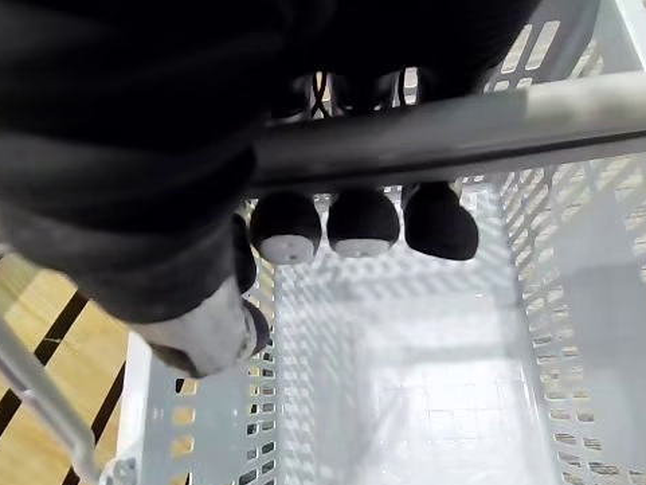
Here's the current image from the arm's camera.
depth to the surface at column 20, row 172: 0.046 m
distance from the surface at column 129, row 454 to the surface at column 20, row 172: 0.147 m
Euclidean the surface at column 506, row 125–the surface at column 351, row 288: 0.296 m
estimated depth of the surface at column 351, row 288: 0.368 m
